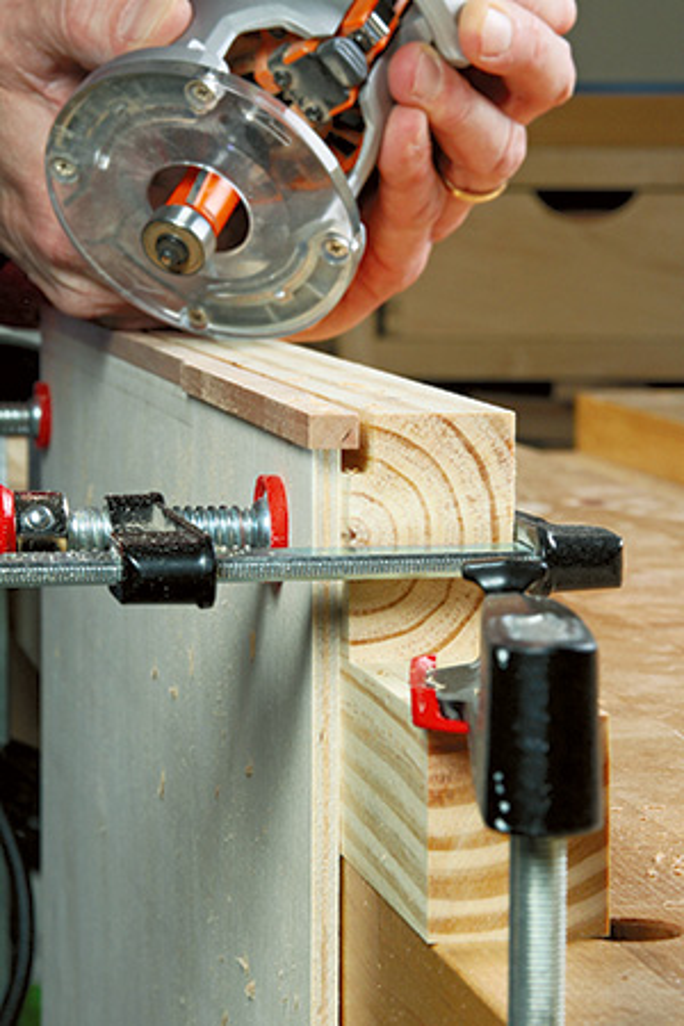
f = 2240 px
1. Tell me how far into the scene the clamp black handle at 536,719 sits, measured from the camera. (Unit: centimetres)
56.0
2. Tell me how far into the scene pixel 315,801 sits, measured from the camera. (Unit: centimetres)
72.2
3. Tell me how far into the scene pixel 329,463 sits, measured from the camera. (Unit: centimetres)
70.6
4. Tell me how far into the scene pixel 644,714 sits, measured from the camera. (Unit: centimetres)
79.6
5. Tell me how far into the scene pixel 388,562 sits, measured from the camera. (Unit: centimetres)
67.3
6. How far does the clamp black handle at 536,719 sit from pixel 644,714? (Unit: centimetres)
24.4
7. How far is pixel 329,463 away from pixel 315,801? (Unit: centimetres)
10.9
